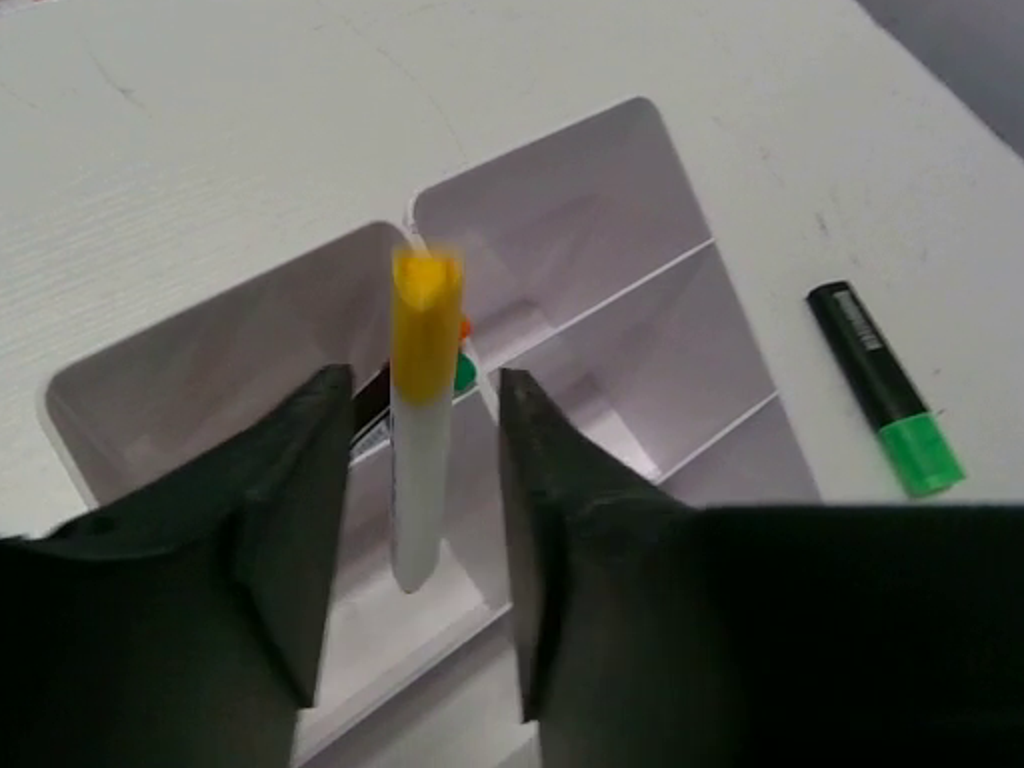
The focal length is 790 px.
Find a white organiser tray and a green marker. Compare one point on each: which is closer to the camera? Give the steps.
White organiser tray: at (627, 209), depth ~ 27.7 cm
Green marker: at (885, 393), depth ~ 36.0 cm
Depths: 27.7 < 36.0
Closer to the camera: white organiser tray
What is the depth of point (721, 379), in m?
0.28
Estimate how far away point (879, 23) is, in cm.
55.7
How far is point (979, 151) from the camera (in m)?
0.47
